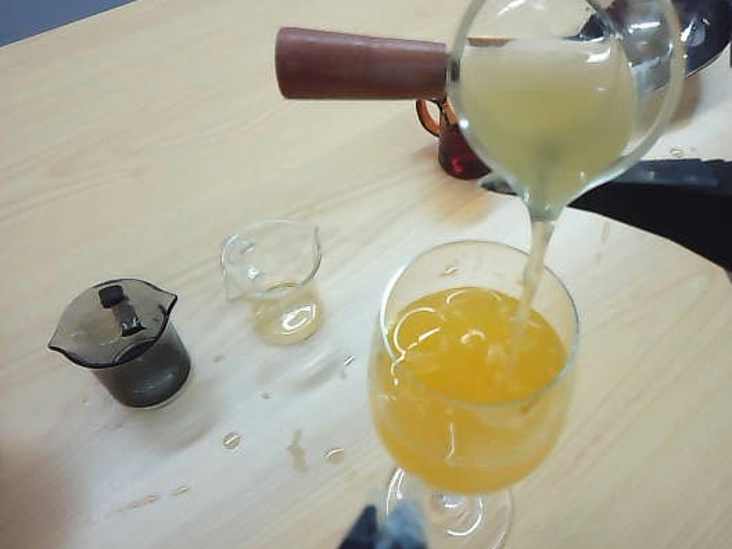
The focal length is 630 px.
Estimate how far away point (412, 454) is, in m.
0.21
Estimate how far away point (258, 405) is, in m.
0.39
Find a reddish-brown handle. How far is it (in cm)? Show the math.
Pixel: (319, 64)
Edge pixels: (276, 62), (445, 65)
Apparent size = sqrt((445 - 276)^2 + (65 - 62)^2) = 169 px
Real size: about 4.4 cm
Depth = focal length * real size / apparent size = 630 * 4.4 / 169 = 16.4 cm
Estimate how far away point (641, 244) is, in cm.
48.7
